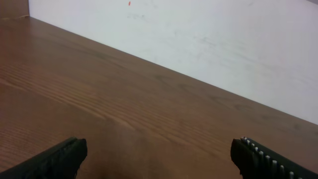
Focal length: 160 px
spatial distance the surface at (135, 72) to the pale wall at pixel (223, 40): 315 millimeters
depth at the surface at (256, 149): 79 millimeters
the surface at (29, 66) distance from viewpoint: 363 millimeters
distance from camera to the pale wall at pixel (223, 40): 543 millimeters
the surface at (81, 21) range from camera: 568 millimeters
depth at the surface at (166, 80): 536 millimeters
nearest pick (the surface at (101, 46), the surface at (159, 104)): the surface at (159, 104)
